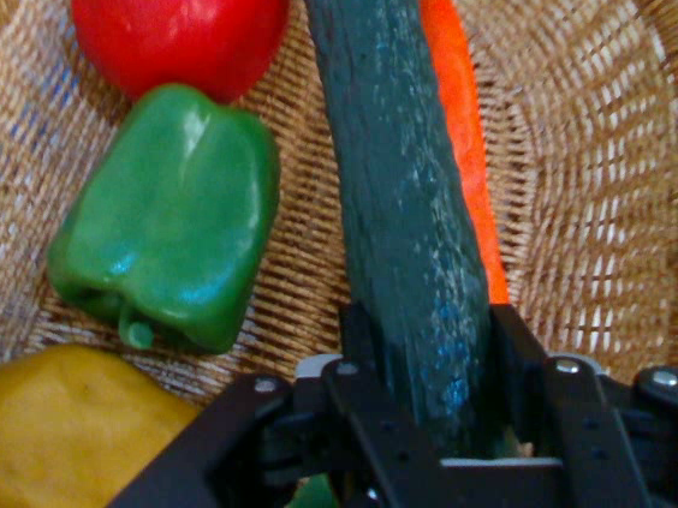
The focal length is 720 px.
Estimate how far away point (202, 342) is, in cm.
22.9
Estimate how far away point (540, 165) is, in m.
0.299
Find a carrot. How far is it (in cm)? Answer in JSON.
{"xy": [446, 39], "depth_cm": 28.8}
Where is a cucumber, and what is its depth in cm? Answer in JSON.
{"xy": [415, 268], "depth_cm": 16.5}
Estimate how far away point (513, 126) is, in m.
0.306
